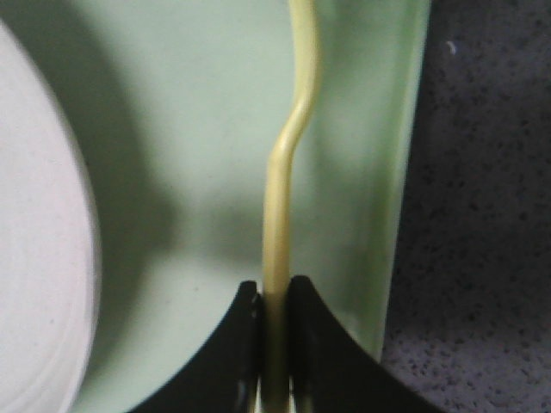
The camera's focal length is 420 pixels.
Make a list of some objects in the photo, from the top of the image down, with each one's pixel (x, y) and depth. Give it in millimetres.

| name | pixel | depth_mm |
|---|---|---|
| green cutting board | [176, 110] | 135 |
| white plate | [48, 269] | 144 |

